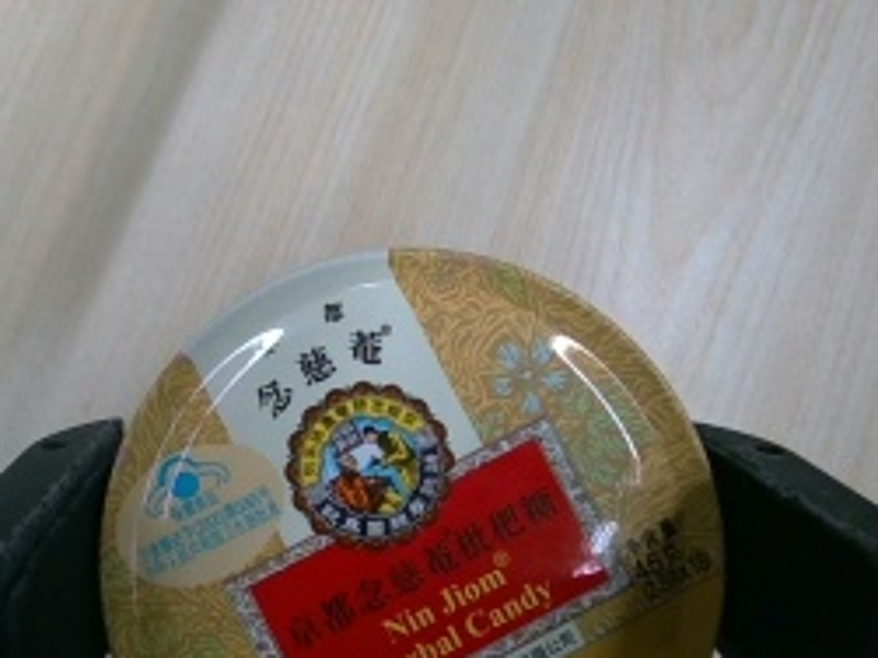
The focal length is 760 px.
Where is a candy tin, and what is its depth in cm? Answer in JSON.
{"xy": [411, 561], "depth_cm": 8.1}
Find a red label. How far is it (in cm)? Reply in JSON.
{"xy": [379, 617], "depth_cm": 8.0}
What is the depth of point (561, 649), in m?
0.080
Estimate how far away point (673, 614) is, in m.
0.081
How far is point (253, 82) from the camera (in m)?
0.159
